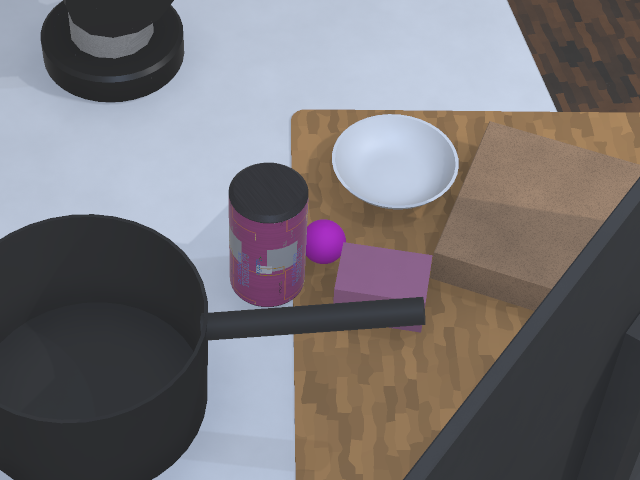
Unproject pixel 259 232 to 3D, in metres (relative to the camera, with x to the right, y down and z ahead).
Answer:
(-0.049, -0.006, 1.215)

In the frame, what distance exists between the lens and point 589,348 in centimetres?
86.8

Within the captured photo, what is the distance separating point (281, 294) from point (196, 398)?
0.490 feet

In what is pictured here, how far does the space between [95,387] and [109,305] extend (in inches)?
3.36

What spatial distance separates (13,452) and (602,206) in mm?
560

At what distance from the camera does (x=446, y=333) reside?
50.64 inches

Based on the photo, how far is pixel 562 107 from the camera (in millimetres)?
2797

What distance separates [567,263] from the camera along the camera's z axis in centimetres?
129.2

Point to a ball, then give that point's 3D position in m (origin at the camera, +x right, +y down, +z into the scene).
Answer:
[324,241], at (0.004, 0.001, 1.301)

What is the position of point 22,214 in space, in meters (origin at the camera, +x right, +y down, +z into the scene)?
(-0.271, -0.023, 1.356)

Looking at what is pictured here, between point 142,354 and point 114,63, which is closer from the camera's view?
point 142,354

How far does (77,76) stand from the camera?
142.7 centimetres

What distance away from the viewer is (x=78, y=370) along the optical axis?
1.246 metres

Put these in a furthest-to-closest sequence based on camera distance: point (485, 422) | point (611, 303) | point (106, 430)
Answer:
1. point (106, 430)
2. point (611, 303)
3. point (485, 422)

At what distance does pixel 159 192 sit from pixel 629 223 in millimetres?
673

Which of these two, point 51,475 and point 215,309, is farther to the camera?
point 215,309

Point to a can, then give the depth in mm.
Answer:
(267,233), 1215 mm

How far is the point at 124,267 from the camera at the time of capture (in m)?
1.251

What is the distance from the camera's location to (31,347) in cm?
125.9
